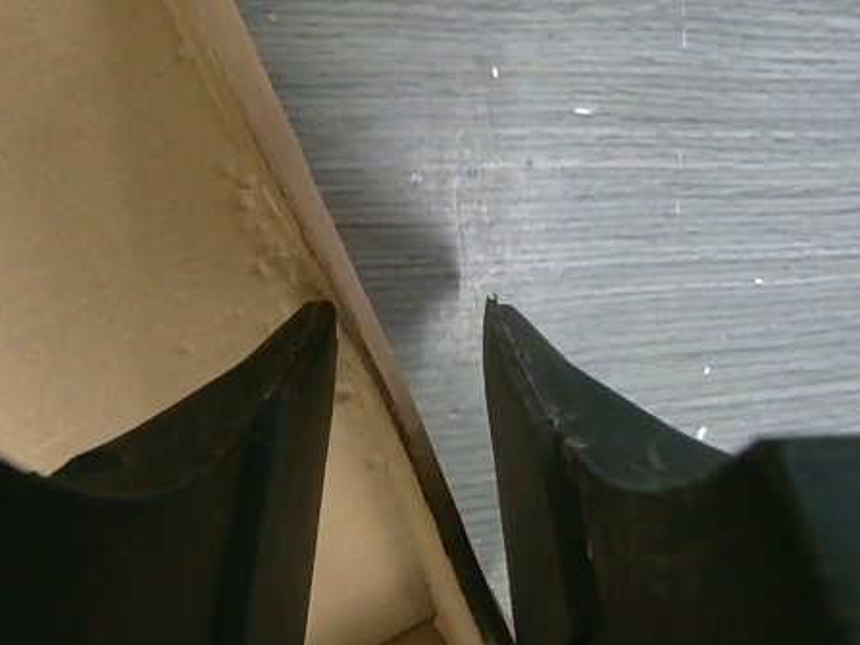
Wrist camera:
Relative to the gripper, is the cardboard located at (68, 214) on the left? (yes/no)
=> Yes.
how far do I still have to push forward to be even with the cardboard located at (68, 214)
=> 0.9 centimetres.
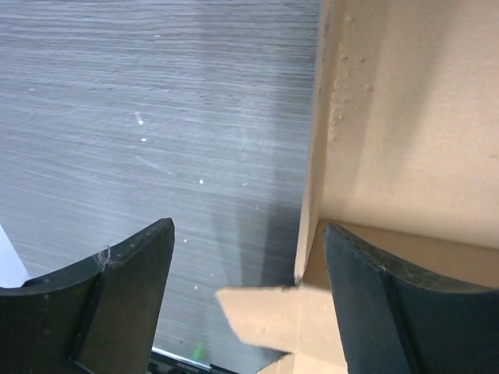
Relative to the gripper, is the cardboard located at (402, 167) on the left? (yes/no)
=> No.
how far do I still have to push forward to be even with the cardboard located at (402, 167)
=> 4.7 centimetres.
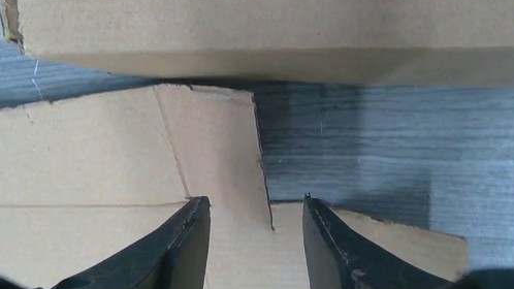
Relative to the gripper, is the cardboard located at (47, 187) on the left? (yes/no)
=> Yes.
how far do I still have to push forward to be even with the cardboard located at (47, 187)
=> 4.8 centimetres.
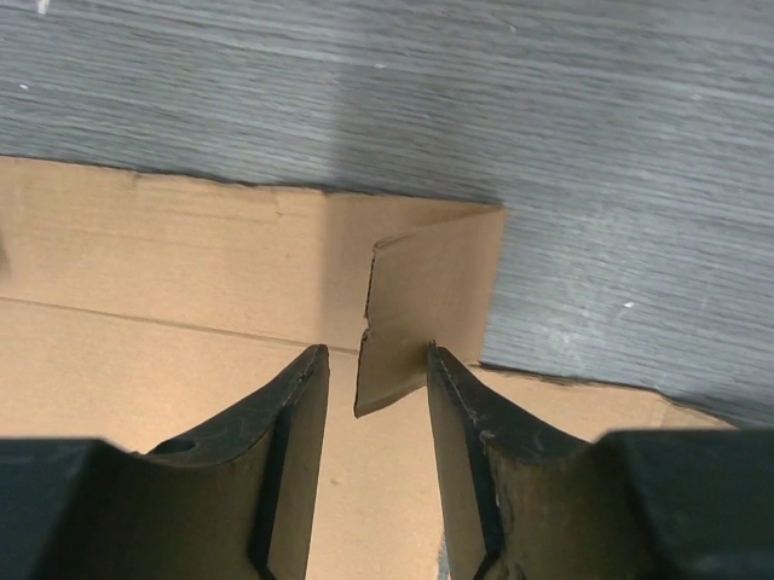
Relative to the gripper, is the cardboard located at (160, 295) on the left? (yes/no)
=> Yes.
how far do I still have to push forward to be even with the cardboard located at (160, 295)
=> 3.6 centimetres.
